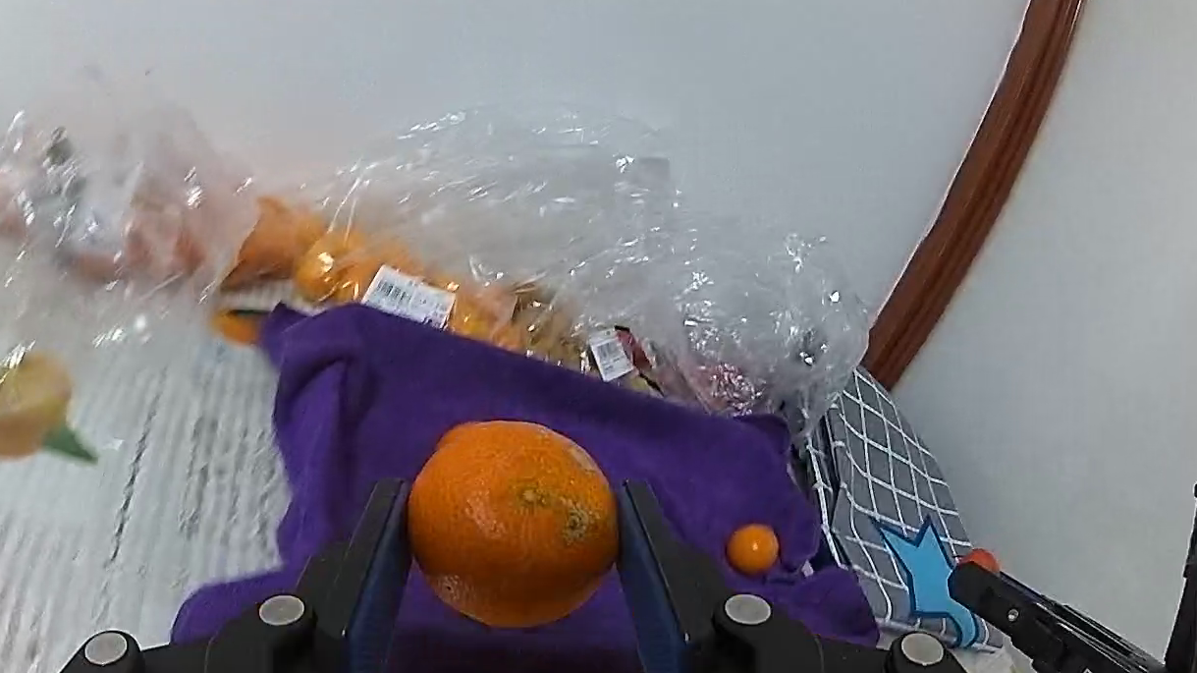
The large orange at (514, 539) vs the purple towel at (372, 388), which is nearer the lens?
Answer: The large orange.
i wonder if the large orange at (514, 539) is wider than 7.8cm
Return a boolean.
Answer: False
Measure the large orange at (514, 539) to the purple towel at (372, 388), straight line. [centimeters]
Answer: 24.5cm.
